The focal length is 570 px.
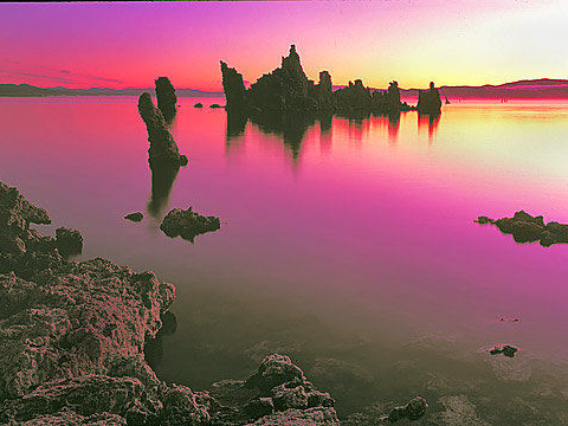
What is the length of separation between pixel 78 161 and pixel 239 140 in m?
25.0

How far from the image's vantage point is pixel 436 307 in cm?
1694

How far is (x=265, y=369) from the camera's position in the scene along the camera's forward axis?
1273 cm

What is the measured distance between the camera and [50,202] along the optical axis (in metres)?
36.8

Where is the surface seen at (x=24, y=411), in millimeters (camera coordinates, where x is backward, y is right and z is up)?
(-11021, -4428, -3473)

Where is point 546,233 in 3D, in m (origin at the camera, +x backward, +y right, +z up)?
(-24.23, 11.80, -0.94)

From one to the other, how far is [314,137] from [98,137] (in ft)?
93.6

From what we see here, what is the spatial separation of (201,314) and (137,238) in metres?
10.9

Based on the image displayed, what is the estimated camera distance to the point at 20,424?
10.4 meters

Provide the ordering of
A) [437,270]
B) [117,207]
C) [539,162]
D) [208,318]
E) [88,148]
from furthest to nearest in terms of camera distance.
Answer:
[88,148] > [539,162] > [117,207] > [437,270] > [208,318]

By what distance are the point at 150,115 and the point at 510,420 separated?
1693 inches

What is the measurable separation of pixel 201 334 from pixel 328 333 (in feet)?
11.0

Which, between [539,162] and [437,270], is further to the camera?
[539,162]

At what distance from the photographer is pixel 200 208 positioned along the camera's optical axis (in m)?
34.6

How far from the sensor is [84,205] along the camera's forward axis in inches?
1403

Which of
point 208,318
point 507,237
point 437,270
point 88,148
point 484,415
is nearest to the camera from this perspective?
point 484,415

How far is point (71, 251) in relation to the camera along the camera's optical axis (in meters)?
24.8

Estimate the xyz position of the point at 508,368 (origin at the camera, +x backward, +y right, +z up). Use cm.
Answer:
(-1275, 526, -366)

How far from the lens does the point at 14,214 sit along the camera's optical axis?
764 inches

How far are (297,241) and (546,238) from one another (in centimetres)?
1110

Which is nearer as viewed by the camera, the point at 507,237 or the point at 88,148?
the point at 507,237

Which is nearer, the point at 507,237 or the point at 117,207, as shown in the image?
the point at 507,237

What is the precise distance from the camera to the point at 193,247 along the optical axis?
25.1 meters
